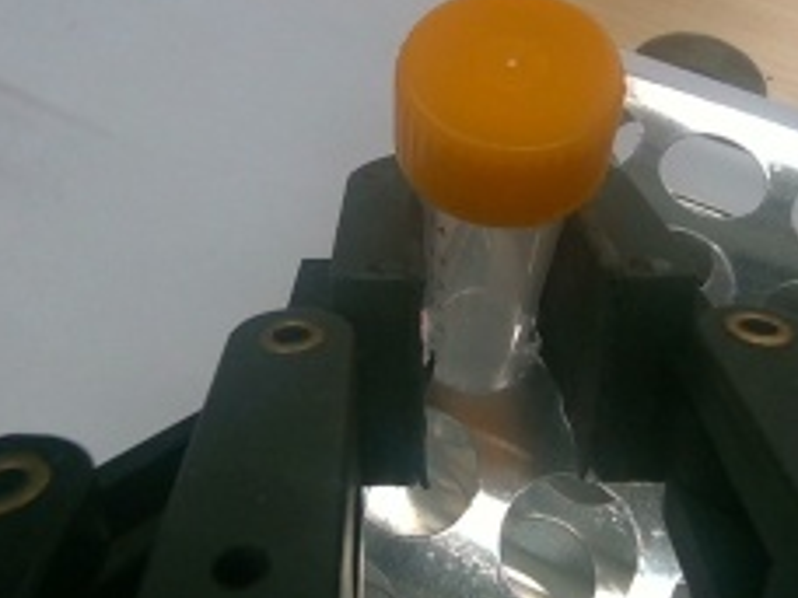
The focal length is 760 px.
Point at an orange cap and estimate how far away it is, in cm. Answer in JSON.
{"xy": [512, 85], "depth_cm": 6.0}
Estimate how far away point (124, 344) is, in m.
0.198
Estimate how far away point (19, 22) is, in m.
0.260
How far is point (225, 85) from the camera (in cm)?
24.5
